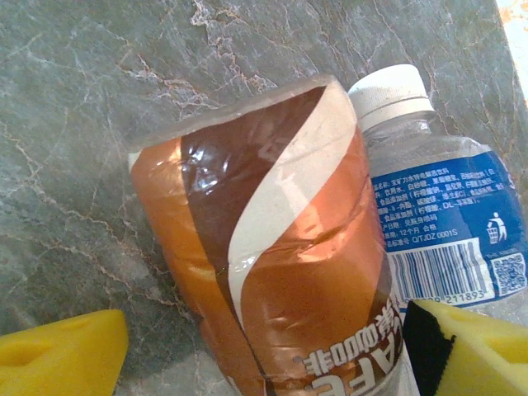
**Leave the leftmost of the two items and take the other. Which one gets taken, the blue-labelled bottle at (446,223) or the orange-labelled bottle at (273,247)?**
the blue-labelled bottle

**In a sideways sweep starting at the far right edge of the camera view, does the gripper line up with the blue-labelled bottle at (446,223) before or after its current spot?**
before

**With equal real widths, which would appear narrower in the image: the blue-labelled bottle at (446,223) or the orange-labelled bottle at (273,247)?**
the blue-labelled bottle

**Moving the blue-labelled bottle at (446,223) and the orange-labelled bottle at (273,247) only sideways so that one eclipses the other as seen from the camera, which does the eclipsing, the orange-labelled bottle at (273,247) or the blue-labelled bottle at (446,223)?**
the orange-labelled bottle

